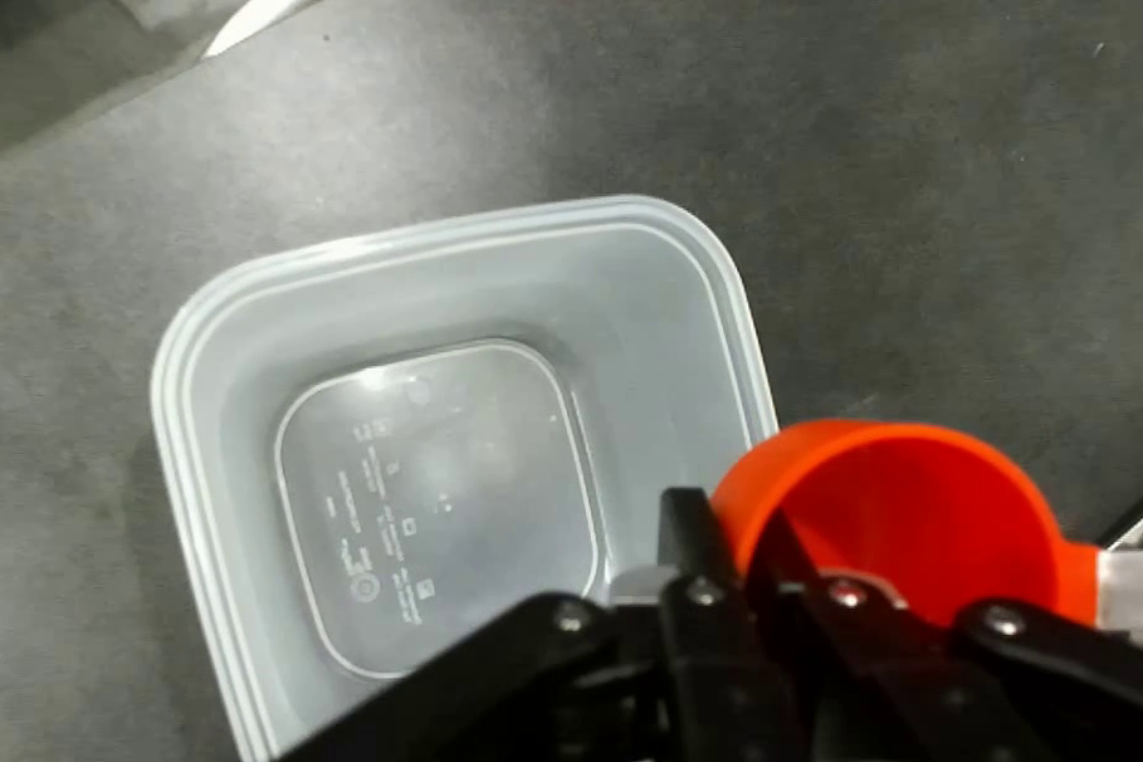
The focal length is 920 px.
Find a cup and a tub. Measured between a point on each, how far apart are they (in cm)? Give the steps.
Cup: at (916, 509), depth ≈ 18.4 cm
Tub: at (670, 316), depth ≈ 29.7 cm
Gap in the image plane ≈ 6.6 cm
Depth gap = 29.7 − 18.4 = 11.3 cm
Distance = √(gap in the image plane² + depth gap²) = √(6.6² + 11.3²) = 13.1 cm
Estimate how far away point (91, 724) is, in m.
0.30
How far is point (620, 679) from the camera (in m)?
0.12
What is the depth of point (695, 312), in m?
0.29
